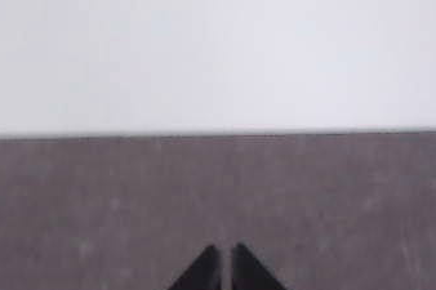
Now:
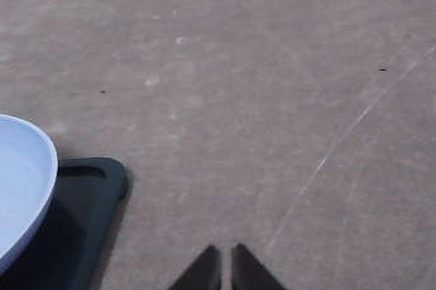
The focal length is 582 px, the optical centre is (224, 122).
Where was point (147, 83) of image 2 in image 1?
[82, 250]
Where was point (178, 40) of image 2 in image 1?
[114, 204]
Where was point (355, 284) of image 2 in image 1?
out of view
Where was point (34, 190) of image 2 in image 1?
out of view
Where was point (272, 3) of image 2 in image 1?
[203, 170]
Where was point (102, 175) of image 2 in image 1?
out of view
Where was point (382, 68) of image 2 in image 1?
[298, 248]
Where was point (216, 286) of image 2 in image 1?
on the gripper
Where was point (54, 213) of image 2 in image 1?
out of view
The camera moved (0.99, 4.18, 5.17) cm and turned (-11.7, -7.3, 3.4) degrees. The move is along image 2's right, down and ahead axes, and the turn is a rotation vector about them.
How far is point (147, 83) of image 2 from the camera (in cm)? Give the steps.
Same point in image 1: (82, 250)
Lens distortion: small
Without the rotation = (82, 250) rotated by (11.7, 7.3, -3.4) degrees = (165, 133)
Disparity in y = 133 - 83 = 50 px
Pixels from centre = 133 - 122 = 11 px
Depth = (focal length * move down - pixels from centre * move ahead) / disparity = (582 * 4.18 - 11 * 5.17) / 50 = (2432.76 - 56.87) / 50 = 2375.89 / 50 = 47.5 cm
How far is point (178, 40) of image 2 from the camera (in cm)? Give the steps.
Same point in image 1: (114, 204)
Lens distortion: small
Without the rotation = (114, 204) rotated by (11.7, 7.3, -3.4) degrees = (192, 88)
Disparity in y = 88 - 40 = 48 px
Pixels from centre = 88 - 122 = -34 px
Depth = (focal length * move down - pixels from centre * move ahead) / disparity = (582 * 4.18 - (-34) * 5.17) / 48 = (2432.76 - (-175.78)) / 48 = 2608.54 / 48 = 54.3 cm
